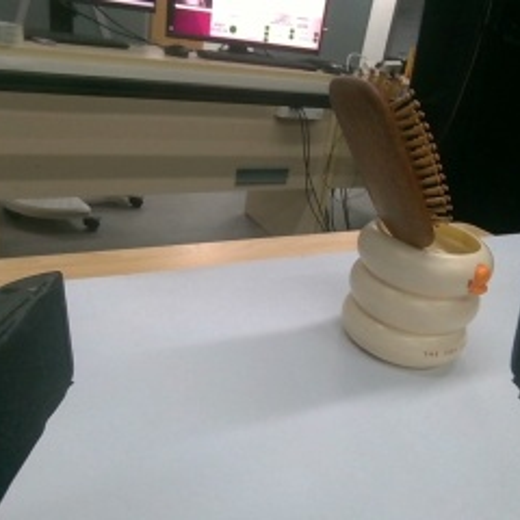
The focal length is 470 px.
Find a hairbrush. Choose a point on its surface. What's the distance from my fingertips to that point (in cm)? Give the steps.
Where the fingertips would meet: at (284, 286), depth ~ 11.2 cm
Hairbrush: at (375, 105), depth ~ 27.6 cm
Forward = object depth - fingertip depth = 27.6 - 11.2 = 16.4 cm
Right of the fingertips ~ 7.0 cm
Down from the fingertips ~ -9.7 cm
Distance = sqrt(forward**2 + right**2 + down**2) = sqrt(16.4**2 + 7.0**2 + (-9.7)**2) = 20.3 cm
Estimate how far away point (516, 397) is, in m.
0.351
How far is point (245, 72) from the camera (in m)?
1.468
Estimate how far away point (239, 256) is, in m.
0.552
